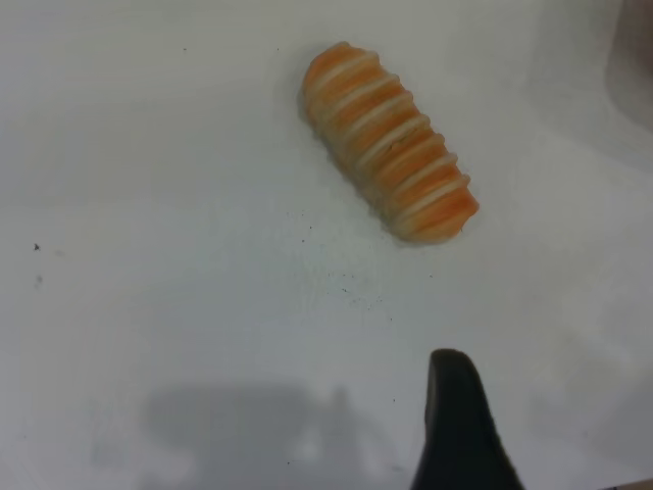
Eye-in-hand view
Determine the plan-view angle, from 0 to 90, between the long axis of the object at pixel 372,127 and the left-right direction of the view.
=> 55 deg
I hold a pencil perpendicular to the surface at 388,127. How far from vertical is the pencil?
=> 11 deg
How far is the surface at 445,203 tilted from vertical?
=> 73 deg
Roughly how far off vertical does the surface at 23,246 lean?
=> 90 deg
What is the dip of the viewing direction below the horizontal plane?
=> 75 deg
